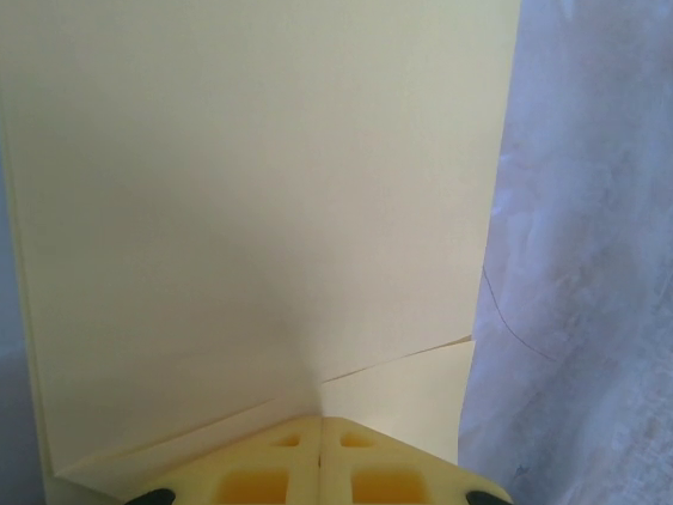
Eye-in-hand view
viewer distance to the spot at pixel [628, 4]: 5.3 in
the spot at pixel [40, 485] to the spot at pixel [165, 202] straight line: 1.6 in
nearer item, the spot at pixel [295, 121] vs the spot at pixel [378, 320]: the spot at pixel [295, 121]
the spot at pixel [399, 97] camera range: 3.4 in
estimated depth of the spot at pixel [447, 183]: 4.0 in
the spot at pixel [399, 97] → the spot at pixel [447, 183] length: 0.9 in
the spot at pixel [165, 202] distance from viewpoint: 2.5 in
